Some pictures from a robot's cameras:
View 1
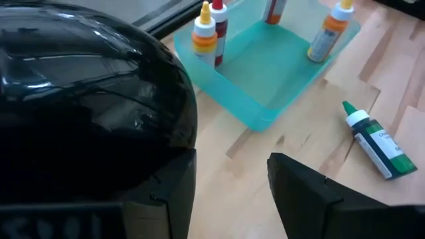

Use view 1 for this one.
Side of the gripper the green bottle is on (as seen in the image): right
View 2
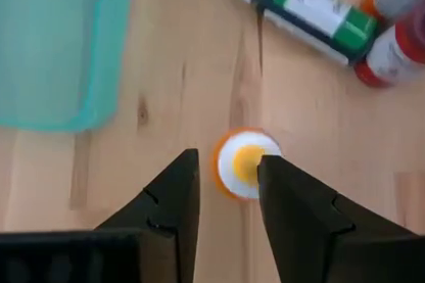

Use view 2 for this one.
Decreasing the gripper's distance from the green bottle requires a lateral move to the right.
